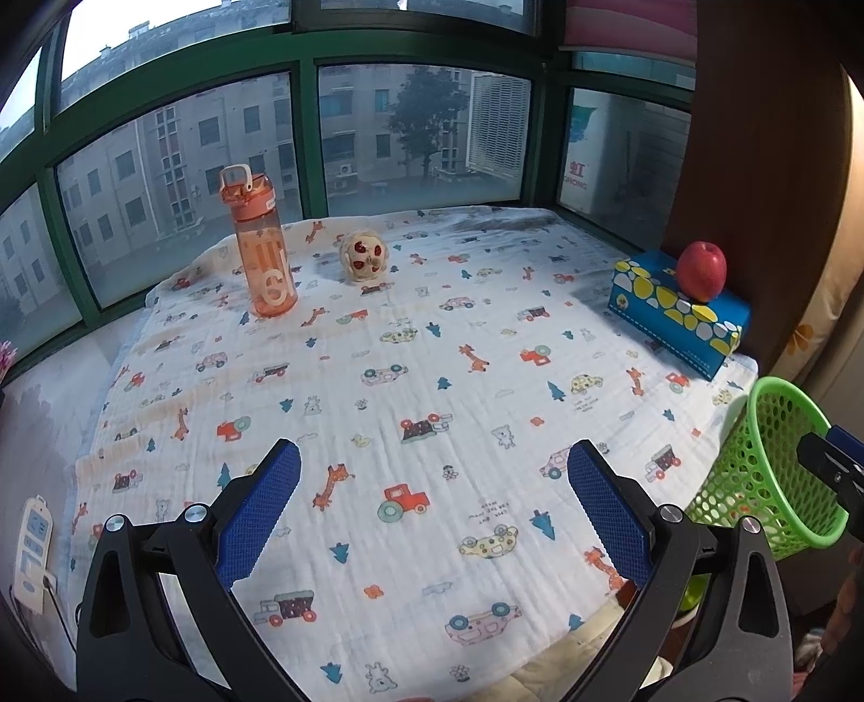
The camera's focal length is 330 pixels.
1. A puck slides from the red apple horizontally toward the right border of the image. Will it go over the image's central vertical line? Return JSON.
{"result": "no"}
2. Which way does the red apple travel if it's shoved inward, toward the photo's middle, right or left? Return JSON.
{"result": "left"}
